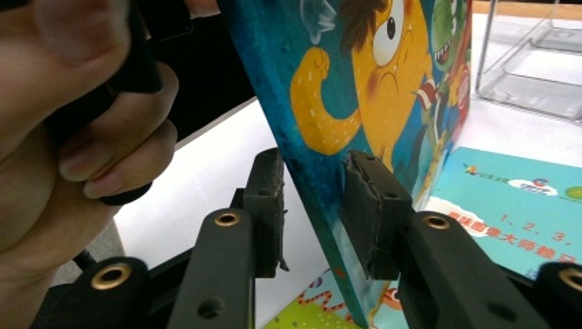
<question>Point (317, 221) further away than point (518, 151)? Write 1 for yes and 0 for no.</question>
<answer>0</answer>
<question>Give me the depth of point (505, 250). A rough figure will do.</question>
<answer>16 cm</answer>
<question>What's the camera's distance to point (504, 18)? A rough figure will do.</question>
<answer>36 cm</answer>
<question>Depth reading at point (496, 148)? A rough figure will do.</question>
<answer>23 cm</answer>
